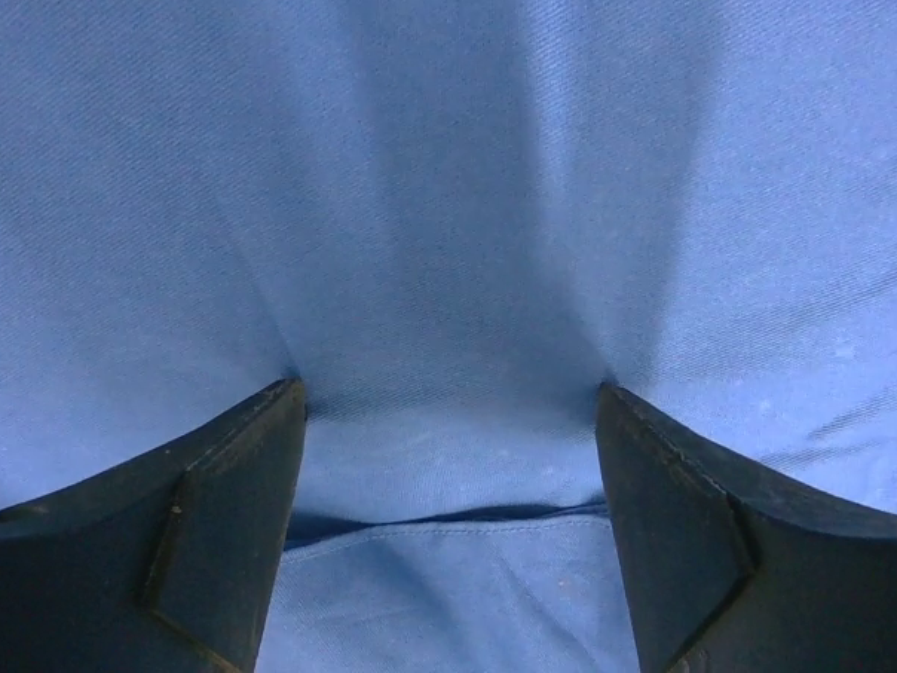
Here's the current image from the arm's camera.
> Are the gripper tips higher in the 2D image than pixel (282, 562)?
Yes.
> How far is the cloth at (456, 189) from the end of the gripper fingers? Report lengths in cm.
5.2 cm from the fingertips.
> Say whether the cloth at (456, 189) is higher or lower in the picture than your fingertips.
In the picture, the cloth at (456, 189) appears higher than the fingertips.
